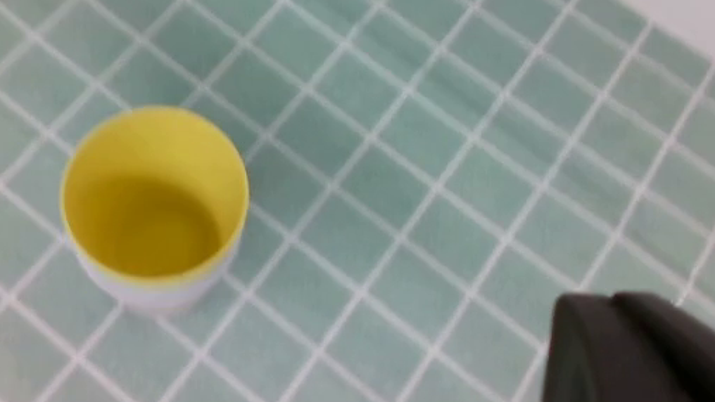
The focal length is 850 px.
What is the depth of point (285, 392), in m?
0.44
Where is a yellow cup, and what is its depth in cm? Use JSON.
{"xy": [155, 182], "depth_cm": 44.5}
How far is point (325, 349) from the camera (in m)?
0.45
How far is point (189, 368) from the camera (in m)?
0.44
